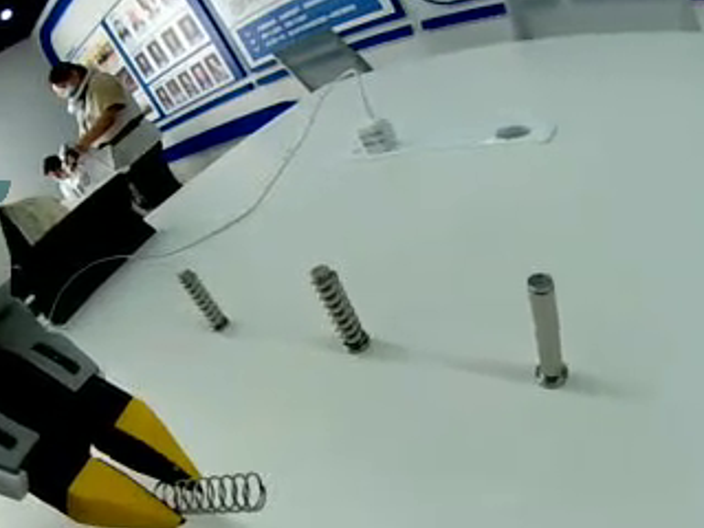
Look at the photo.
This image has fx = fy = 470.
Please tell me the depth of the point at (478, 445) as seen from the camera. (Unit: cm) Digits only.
19.1
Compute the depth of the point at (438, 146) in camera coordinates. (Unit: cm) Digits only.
51.3
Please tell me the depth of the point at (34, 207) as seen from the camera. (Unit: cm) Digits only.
88.8
